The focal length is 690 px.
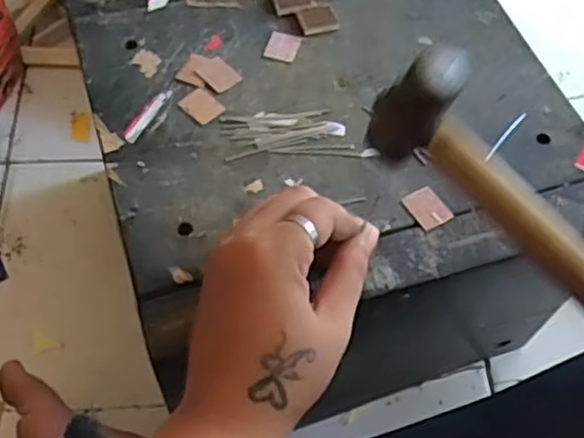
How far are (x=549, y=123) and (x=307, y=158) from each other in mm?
148

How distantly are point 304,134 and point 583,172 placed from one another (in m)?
0.161

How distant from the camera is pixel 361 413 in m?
0.526

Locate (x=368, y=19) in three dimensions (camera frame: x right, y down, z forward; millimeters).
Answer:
(51, -133, 461)

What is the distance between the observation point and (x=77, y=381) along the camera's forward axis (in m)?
0.528

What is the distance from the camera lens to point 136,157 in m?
0.389

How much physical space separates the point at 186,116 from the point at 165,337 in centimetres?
13.7

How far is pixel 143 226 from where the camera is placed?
36.6 cm

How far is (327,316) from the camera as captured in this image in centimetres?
30.1

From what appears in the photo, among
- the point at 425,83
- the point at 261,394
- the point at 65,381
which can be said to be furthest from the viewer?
the point at 65,381

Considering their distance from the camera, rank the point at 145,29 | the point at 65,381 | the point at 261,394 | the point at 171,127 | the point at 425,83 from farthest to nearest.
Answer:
the point at 65,381 > the point at 145,29 > the point at 171,127 > the point at 261,394 > the point at 425,83

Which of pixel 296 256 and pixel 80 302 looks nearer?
pixel 296 256

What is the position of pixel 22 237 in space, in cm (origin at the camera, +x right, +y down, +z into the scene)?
(-23.0, 1.6, 59.3)

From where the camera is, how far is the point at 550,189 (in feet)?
1.276

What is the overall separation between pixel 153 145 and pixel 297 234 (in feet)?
0.456

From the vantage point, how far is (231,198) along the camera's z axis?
0.377 m

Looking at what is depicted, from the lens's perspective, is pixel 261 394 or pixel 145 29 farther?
pixel 145 29

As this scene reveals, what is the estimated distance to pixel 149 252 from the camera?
356 millimetres

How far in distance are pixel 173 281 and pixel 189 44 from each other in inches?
6.55

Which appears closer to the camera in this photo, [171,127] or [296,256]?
[296,256]

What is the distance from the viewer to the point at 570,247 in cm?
24.0

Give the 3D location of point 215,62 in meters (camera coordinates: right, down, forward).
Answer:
(-0.047, -0.096, 0.428)

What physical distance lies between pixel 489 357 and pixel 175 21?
349 millimetres
